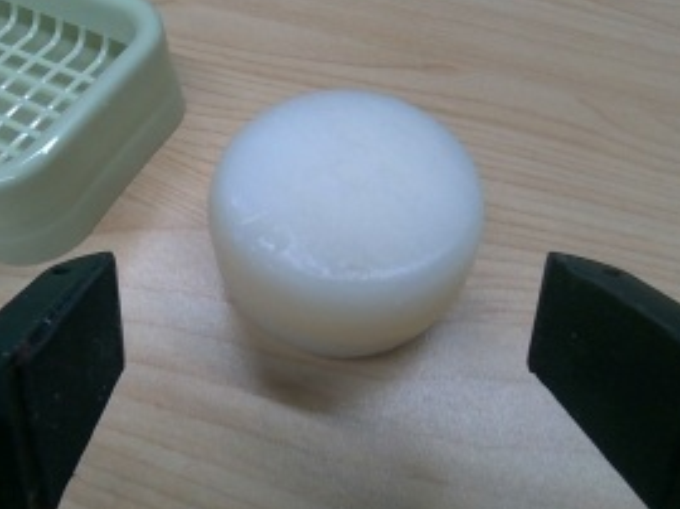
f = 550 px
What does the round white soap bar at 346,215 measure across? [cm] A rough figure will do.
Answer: about 6 centimetres
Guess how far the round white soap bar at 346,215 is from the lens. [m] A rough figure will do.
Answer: about 0.12 metres
